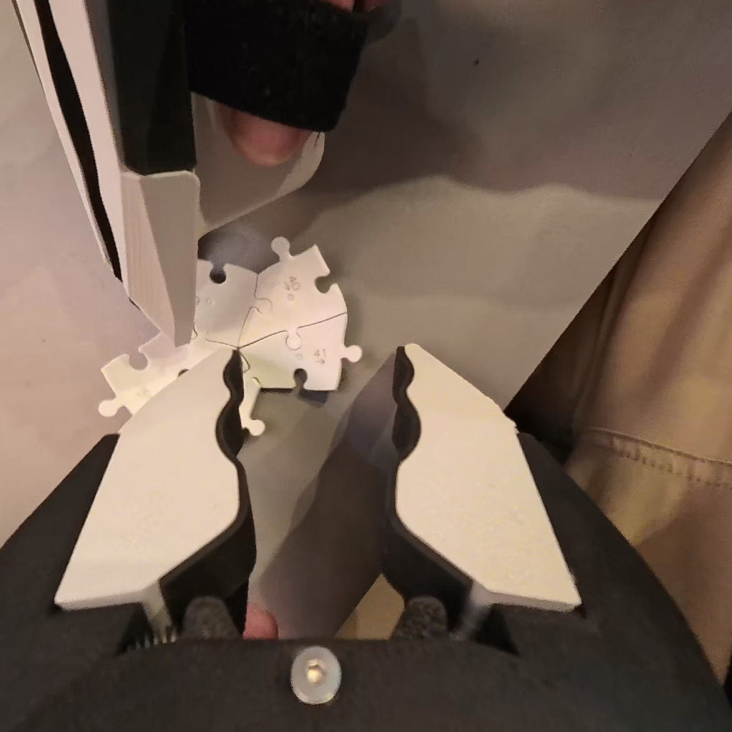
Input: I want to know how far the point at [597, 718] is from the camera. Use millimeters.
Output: 47mm
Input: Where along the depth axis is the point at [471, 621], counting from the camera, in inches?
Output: 2.5in
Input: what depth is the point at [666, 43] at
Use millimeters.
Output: 151mm
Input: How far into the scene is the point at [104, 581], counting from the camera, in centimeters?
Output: 5.7cm
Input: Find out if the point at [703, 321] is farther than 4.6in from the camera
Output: yes
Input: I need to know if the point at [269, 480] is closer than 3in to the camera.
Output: no
